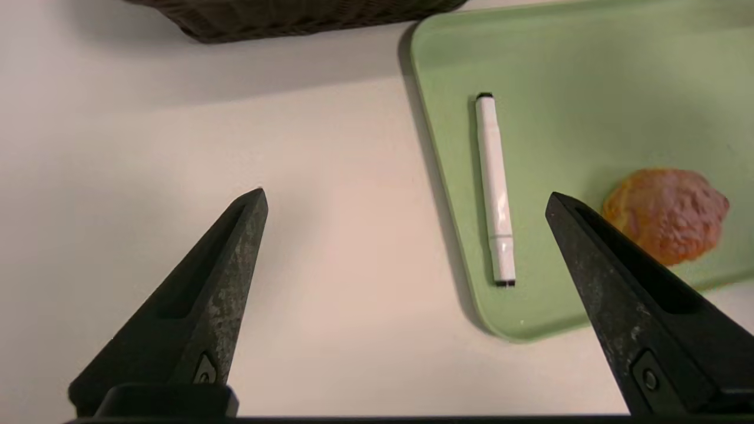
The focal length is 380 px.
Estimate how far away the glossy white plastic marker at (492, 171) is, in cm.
29.6
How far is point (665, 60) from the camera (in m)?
0.350
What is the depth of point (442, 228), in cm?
29.1
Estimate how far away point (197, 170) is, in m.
0.278
